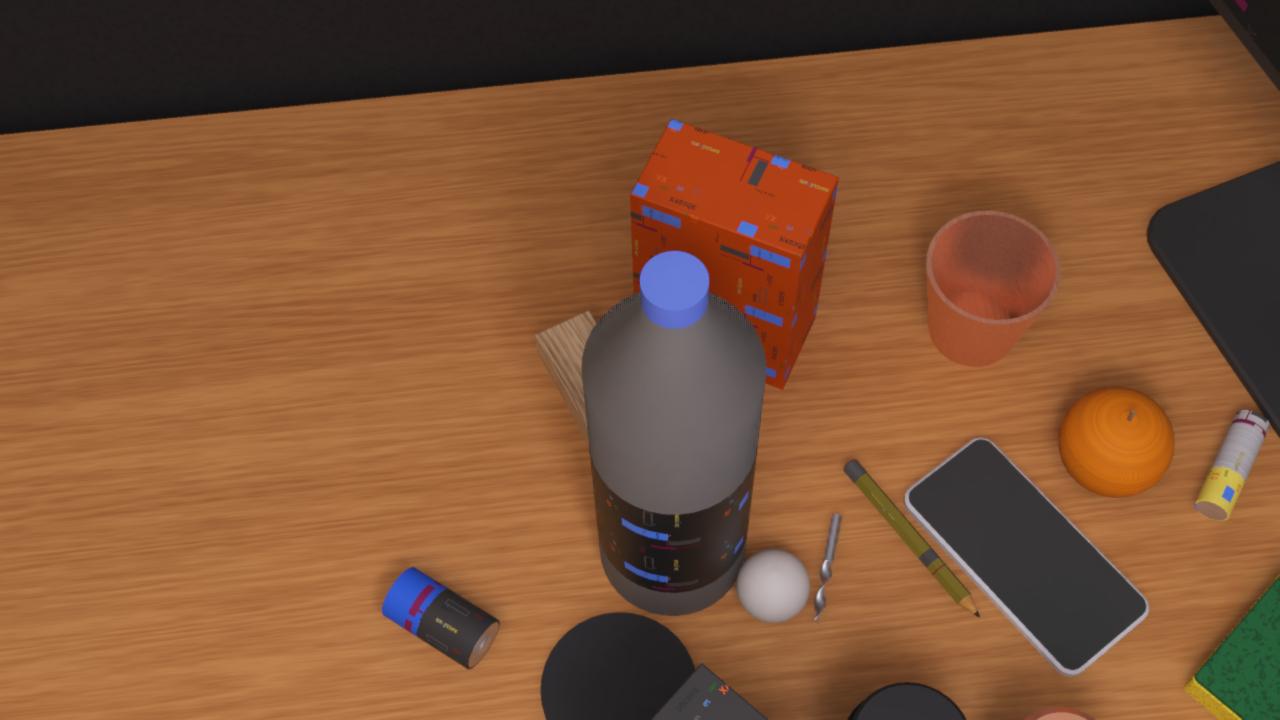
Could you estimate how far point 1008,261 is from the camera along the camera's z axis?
100.2cm

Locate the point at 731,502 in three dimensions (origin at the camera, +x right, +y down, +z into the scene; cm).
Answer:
(4.7, 7.3, 81.6)

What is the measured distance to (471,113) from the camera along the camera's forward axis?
43.87 inches

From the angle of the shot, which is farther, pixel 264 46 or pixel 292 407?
pixel 264 46

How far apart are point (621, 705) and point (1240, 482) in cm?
39.4

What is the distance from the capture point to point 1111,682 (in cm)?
91.5

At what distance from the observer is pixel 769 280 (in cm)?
90.1

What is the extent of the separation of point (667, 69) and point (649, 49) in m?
0.02

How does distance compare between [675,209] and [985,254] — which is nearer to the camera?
[675,209]

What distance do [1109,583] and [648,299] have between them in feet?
1.33

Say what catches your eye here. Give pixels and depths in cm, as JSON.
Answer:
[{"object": "cup", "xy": [987, 285], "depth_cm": 102.7}, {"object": "battery", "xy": [1232, 465], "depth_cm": 95.5}]

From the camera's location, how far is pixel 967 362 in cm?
100.8

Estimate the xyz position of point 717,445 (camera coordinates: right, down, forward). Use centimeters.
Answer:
(3.6, 4.0, 74.0)

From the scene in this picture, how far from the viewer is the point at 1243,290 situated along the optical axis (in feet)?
3.37

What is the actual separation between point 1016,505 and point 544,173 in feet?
1.27

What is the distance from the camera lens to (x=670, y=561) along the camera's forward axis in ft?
2.82

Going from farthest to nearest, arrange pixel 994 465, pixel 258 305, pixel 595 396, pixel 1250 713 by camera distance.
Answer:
pixel 258 305 → pixel 994 465 → pixel 1250 713 → pixel 595 396

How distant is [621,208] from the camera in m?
1.07
